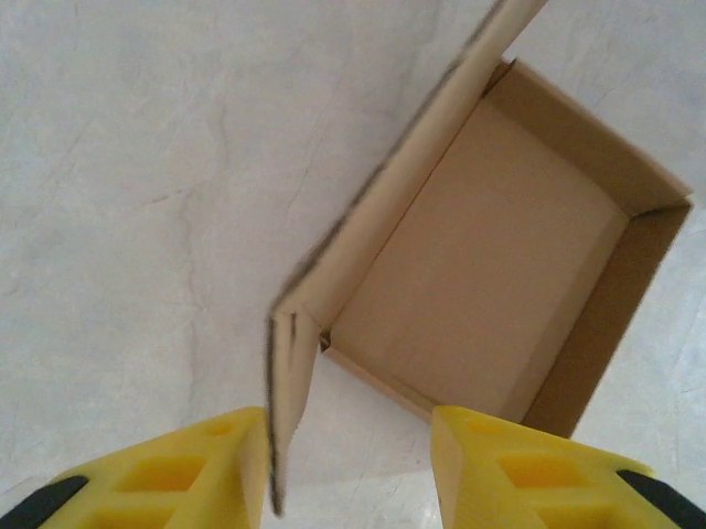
Operator: From this vantage point, how far off is point column 607, row 482? A rough figure will do.
Robot: It's roughly 6 cm from the lens.
Operator: Compare point column 339, row 133 with point column 35, row 311: which one is closer to the camera?
Robot: It's point column 35, row 311.
Operator: How far is point column 596, row 31 from me, looking through this camera? A rough figure will do.
Robot: Close to 33 cm.
Operator: What distance is point column 457, row 312 from the camera at? A rough figure will do.
Robot: Close to 28 cm.
Operator: If I'm looking through this camera, how far away is point column 244, row 86? A rough figure will do.
Robot: Approximately 27 cm.
Operator: Camera-to-point column 223, row 268 range? A rough figure will do.
Robot: Its depth is about 26 cm.
Operator: Distance, point column 596, row 31 to point column 35, row 311? A rough figure will do.
Robot: Approximately 43 cm.
